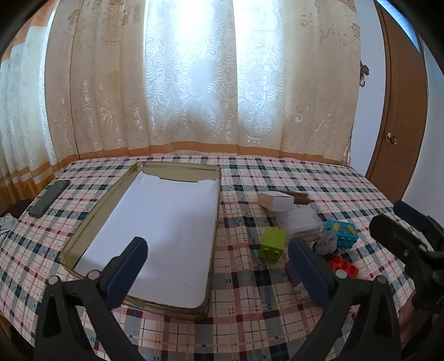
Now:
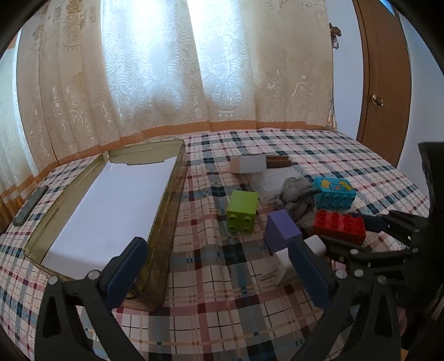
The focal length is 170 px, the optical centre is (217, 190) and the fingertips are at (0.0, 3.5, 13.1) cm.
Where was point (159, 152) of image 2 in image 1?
[194, 172]
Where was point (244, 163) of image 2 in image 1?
[276, 203]
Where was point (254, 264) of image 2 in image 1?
[277, 287]
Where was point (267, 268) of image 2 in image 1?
[286, 291]
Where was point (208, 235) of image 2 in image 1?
[243, 261]
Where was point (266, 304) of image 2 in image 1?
[284, 316]
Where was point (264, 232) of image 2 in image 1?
[286, 263]
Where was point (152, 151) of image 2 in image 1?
[187, 170]
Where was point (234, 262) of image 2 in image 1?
[262, 284]
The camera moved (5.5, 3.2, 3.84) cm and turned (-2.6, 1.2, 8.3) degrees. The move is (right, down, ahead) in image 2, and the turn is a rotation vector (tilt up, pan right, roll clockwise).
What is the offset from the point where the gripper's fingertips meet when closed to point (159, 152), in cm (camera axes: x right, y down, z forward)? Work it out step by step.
In image 1: (194, 172)
Lens distortion: too large to triangulate
Depth by eye ≈ 32.8 cm
Right of the camera ≈ -11.8 cm
Down from the camera ≈ -7.8 cm
From the fingertips = (right, down, depth) - fingertips = (-11.8, -7.8, 32.8) - (0.0, 3.5, 13.1) = (-11.8, -11.3, 19.7) cm
Would the fingertips close on that exact spot? no
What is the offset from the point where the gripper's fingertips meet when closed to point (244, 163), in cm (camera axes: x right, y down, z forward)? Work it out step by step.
In image 1: (276, 203)
Lens distortion: too large to triangulate
Depth by eye ≈ 22.7 cm
Right of the camera = (x - centre x) * depth / focal length = (244 - 217) * 22.7 / 170 = 3.6 cm
Down from the camera = (y - centre y) * depth / focal length = (163 - 190) * 22.7 / 170 = -3.6 cm
From the fingertips = (right, down, depth) - fingertips = (3.6, -3.6, 22.7) - (0.0, 3.5, 13.1) = (3.6, -7.1, 9.6) cm
Would the fingertips close on that exact spot? no
